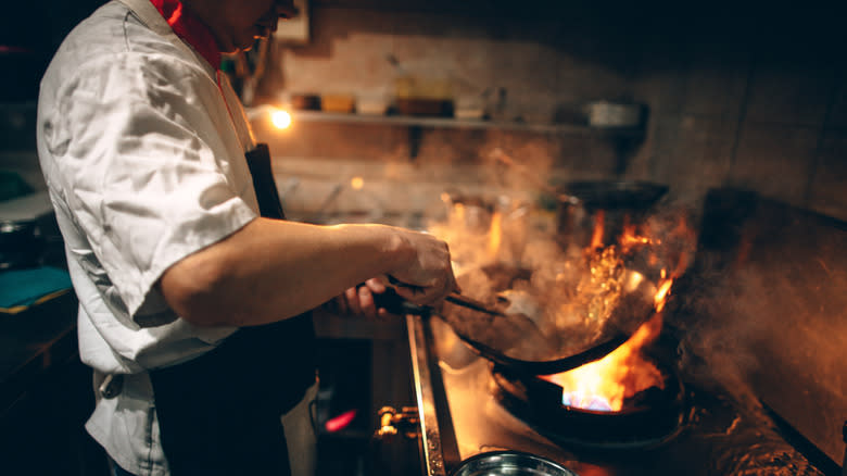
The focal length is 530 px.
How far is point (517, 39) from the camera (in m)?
1.693
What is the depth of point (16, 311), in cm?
100.8
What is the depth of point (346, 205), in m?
1.840
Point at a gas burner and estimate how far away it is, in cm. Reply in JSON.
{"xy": [593, 424], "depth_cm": 73.2}
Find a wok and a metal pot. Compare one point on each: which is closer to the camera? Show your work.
Wok: pixel (533, 335), depth: about 86.1 cm
Metal pot: pixel (603, 210), depth: about 120.7 cm
Comparison: 86.1 < 120.7
Closer to the camera: wok
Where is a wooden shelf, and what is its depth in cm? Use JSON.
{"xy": [446, 123], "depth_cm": 157.0}
